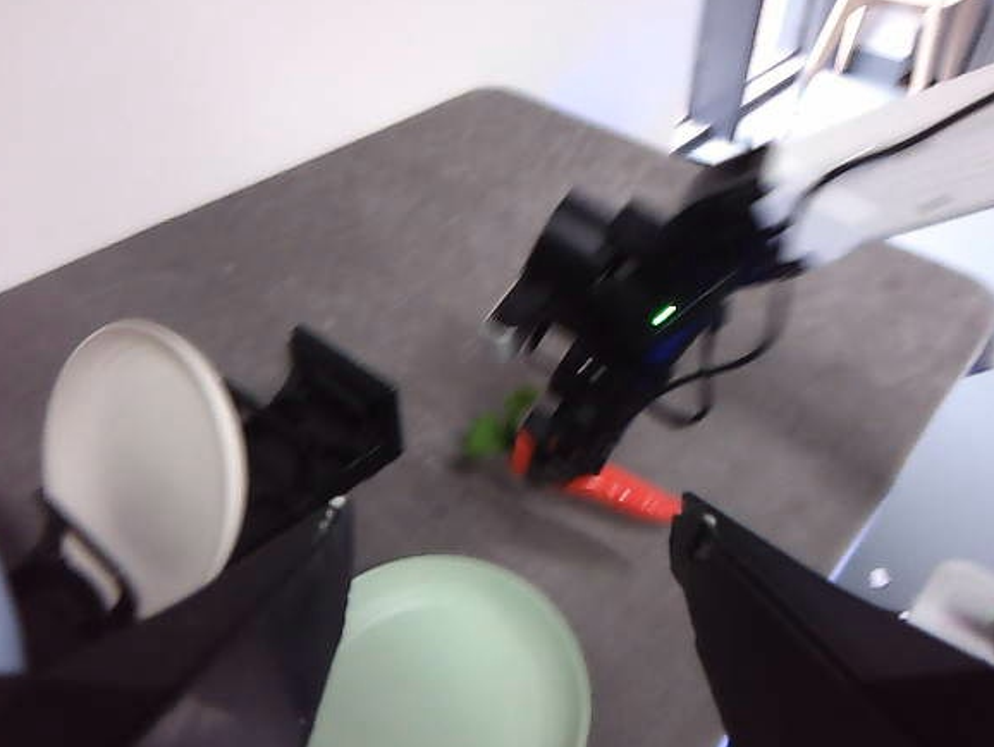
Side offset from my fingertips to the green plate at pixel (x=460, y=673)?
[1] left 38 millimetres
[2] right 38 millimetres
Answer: [1] left 38 millimetres
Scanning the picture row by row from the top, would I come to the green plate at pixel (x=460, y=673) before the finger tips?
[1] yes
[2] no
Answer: [2] no
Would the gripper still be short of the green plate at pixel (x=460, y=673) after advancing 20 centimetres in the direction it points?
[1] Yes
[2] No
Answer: [1] Yes
